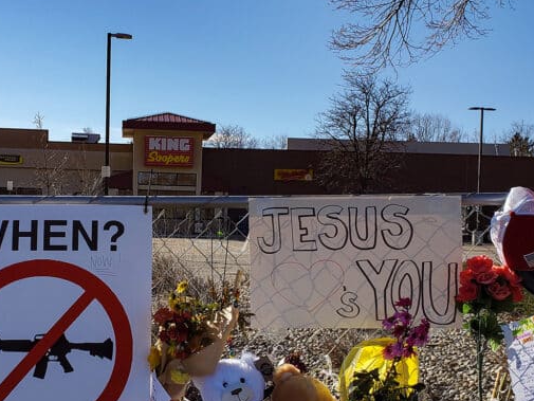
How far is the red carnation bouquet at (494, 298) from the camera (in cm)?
187.8
